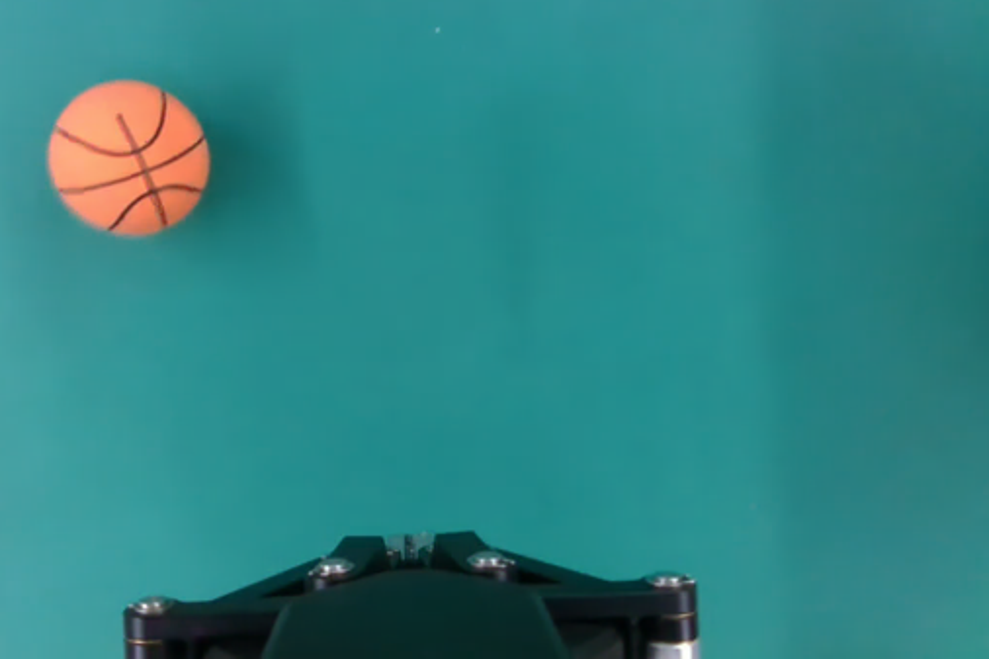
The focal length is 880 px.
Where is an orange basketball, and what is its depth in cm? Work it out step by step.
Position in the image: (128, 147)
Edge pixels: (96, 225), (163, 90)
Apparent size = sqrt((163 - 96)**2 + (225 - 90)**2) = 151 px
Real size ~ 5.8 cm
Depth = focal length * real size / apparent size = 880 * 5.8 / 151 = 33.8 cm
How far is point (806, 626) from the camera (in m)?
0.428
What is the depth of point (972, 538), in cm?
42.6
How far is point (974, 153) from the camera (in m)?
0.405
